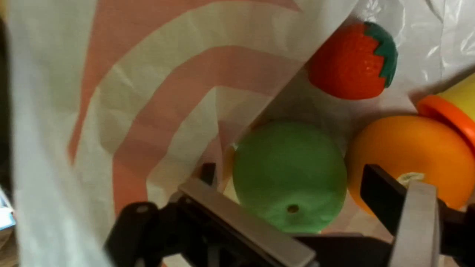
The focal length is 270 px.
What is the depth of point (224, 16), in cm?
16.0
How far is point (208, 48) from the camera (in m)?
0.169
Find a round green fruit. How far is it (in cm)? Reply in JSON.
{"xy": [289, 160], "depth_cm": 17.2}
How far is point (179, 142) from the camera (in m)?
0.182
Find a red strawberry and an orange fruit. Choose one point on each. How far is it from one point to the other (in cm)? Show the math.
Red strawberry: pixel (349, 63), depth ≈ 15.9 cm
Orange fruit: pixel (412, 155), depth ≈ 16.7 cm
Difference across the image ≈ 6.9 cm
Depth difference = 16.7 - 15.9 = 0.8 cm
Straight-line distance = √(difference across the image² + depth difference²) = √(6.9² + 0.8²) = 6.9 cm
